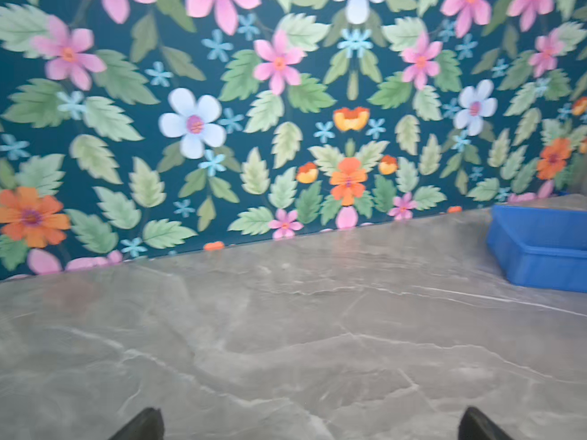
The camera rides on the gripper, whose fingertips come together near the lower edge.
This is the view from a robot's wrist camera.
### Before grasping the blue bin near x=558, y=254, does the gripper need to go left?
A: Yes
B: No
B

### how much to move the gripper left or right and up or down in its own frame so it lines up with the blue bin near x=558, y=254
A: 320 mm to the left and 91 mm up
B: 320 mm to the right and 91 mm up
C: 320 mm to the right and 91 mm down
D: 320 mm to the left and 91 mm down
C

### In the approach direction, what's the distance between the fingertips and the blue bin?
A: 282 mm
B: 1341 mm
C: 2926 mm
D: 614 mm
A

